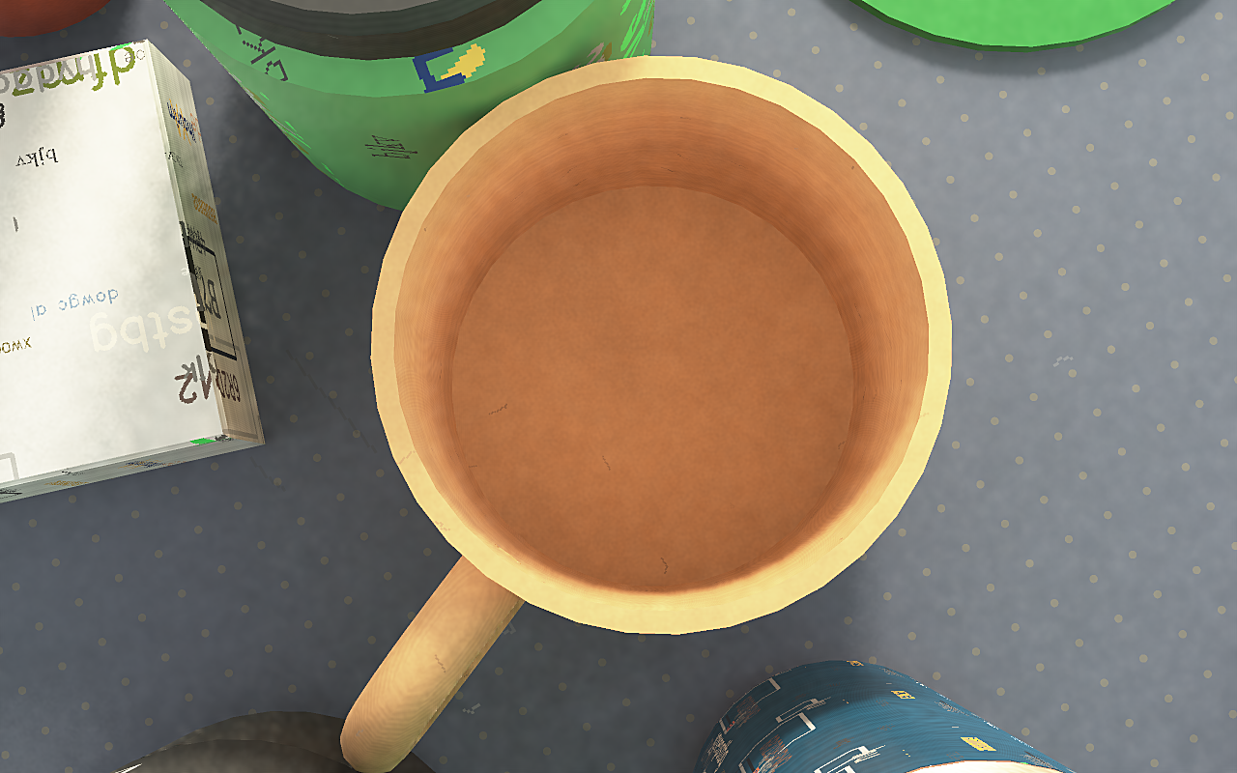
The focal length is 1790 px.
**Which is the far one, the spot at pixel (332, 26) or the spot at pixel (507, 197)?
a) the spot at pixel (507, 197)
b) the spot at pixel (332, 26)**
a

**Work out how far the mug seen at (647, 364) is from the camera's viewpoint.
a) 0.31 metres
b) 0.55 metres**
a

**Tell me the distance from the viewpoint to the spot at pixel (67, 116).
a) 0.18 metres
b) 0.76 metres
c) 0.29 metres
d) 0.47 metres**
c

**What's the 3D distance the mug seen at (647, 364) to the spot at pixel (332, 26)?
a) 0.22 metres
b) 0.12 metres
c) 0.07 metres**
b

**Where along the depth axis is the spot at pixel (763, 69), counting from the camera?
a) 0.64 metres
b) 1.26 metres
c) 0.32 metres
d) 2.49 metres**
c

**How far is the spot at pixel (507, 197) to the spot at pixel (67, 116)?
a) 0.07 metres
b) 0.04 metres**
a

